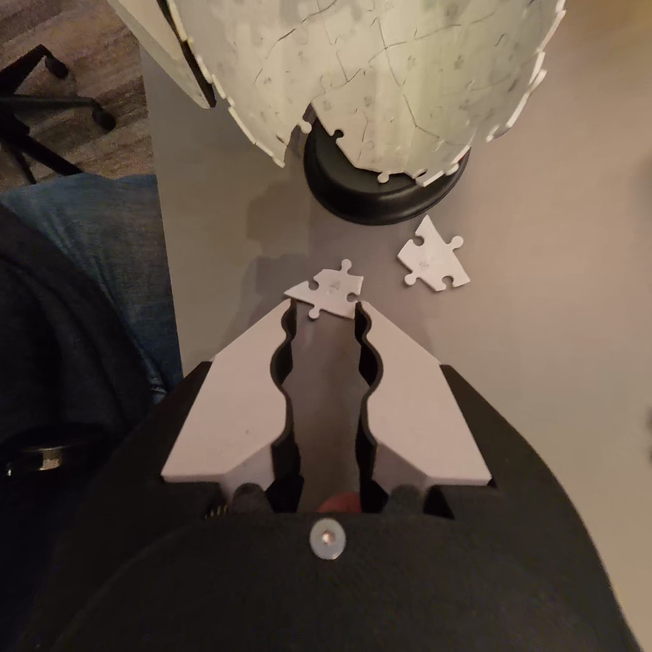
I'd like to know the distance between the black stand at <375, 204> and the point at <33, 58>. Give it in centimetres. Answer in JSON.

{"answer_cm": 178.5}

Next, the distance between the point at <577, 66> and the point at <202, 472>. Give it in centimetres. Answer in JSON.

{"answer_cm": 24.2}

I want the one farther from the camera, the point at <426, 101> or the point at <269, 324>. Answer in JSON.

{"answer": "point at <426, 101>"}

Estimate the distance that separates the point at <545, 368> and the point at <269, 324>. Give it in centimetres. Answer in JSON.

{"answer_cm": 12.7}

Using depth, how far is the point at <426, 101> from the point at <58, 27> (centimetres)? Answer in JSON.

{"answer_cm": 203.3}

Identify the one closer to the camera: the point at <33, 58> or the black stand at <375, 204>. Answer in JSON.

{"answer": "black stand at <375, 204>"}

